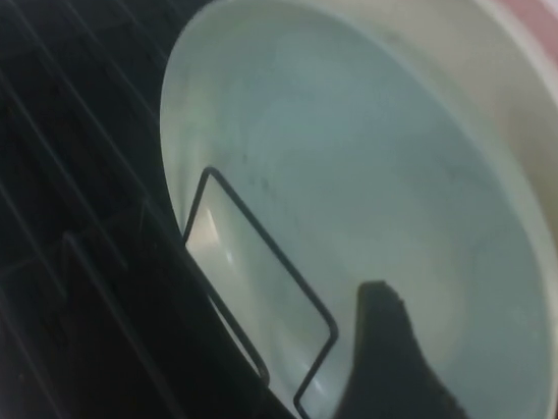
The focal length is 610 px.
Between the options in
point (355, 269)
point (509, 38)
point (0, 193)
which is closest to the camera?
point (509, 38)

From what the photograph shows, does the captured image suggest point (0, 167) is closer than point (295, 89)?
No

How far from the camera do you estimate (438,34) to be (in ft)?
0.54

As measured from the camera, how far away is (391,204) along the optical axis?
0.636 feet

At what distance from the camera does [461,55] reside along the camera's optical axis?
162 millimetres

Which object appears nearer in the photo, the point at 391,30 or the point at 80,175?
the point at 391,30

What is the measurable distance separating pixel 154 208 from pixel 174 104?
77mm

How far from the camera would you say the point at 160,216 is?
1.011 feet

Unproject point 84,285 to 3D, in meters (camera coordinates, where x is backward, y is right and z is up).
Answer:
(-0.282, -0.090, -0.035)

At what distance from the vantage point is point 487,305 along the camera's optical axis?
17.4 cm

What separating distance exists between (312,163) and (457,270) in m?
0.06

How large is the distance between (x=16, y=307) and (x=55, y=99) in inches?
4.88

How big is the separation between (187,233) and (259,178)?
0.175ft

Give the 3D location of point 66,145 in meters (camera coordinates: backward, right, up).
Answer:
(-0.322, -0.112, 0.034)

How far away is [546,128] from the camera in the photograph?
0.509 ft

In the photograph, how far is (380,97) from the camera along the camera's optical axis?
0.17 m

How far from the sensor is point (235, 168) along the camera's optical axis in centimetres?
25.1

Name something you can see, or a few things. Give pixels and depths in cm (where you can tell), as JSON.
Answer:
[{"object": "wire divider", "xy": [275, 250]}, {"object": "mint plate", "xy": [369, 210], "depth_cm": 20.3}]
